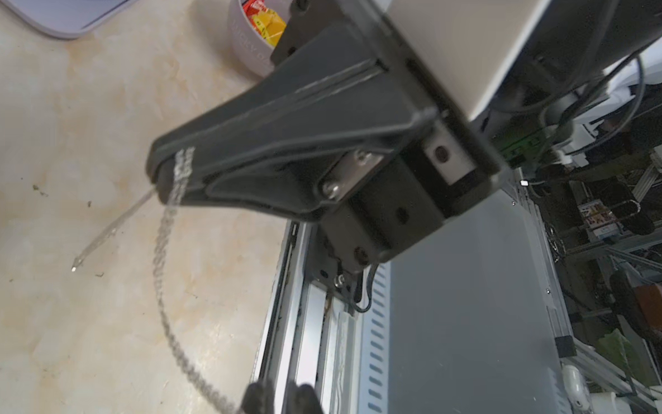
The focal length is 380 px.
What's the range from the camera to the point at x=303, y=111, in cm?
11.2 centimeters
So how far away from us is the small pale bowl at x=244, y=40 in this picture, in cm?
37.5 centimeters
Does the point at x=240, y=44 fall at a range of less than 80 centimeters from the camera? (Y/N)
Y
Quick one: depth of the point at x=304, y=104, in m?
0.113 meters
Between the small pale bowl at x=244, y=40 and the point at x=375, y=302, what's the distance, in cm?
29.8 centimeters
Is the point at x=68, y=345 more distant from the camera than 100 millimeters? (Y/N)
Y
